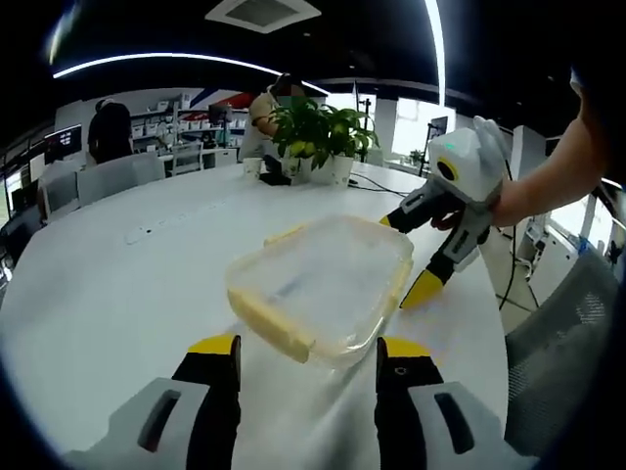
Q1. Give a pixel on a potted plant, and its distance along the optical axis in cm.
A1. (318, 138), 61.2cm

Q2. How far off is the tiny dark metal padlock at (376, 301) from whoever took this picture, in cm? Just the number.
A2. Not in frame

